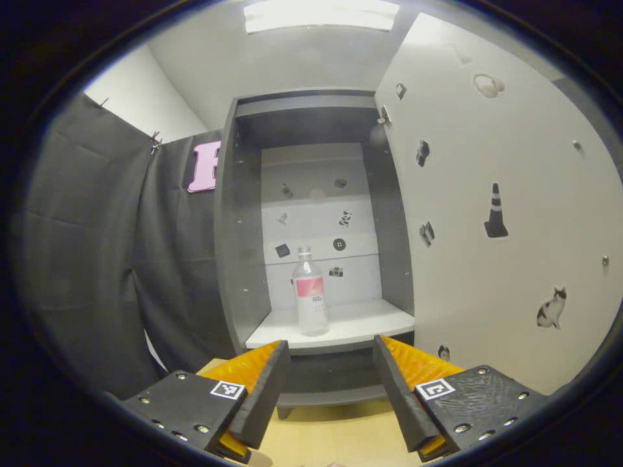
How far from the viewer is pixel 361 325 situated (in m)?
0.136

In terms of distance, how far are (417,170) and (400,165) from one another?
2.1 centimetres

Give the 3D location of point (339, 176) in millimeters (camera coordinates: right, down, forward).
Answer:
(31, -75, 228)

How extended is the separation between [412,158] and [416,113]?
0.104 feet

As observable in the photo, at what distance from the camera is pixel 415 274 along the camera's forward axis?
0.115m

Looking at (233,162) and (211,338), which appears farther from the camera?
(211,338)

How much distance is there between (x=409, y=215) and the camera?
4.70 inches

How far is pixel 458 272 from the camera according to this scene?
7.4 centimetres

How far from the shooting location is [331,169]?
0.229 meters

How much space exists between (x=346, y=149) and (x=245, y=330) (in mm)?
237

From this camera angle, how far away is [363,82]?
21.79 inches

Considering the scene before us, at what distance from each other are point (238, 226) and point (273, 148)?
142 mm

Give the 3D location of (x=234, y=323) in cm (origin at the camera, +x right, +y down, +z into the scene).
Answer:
(-4.8, 6.1, 10.9)

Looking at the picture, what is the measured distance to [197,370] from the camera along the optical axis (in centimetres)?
23.5

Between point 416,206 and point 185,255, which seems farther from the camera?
point 185,255

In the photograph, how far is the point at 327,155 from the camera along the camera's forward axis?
0.232m

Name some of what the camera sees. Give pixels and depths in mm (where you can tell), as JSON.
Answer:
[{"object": "cabinet", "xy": [241, 259], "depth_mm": 145}, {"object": "clear bottle", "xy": [310, 293]}, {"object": "white shelf", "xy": [365, 321], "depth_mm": 143}]

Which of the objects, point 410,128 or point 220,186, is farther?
point 220,186
